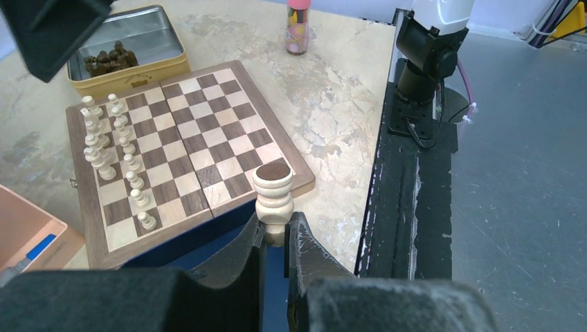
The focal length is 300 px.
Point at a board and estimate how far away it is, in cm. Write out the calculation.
Position in the image: (208, 133)
Edges: (78, 193), (274, 115)
Apparent size = √((274 − 78)² + (193 − 115)²) = 211 px
Physical size ≈ 28.5 cm
Distance from the camera = focal length × physical size ÷ apparent size = 300 × 28.5 ÷ 211 = 40.5 cm
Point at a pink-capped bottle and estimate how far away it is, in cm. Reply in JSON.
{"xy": [298, 24], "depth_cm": 54.3}
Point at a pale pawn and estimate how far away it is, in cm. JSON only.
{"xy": [147, 220], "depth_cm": 34.2}
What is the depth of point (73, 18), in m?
0.189
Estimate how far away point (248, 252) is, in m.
0.091
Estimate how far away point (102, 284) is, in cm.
3.3
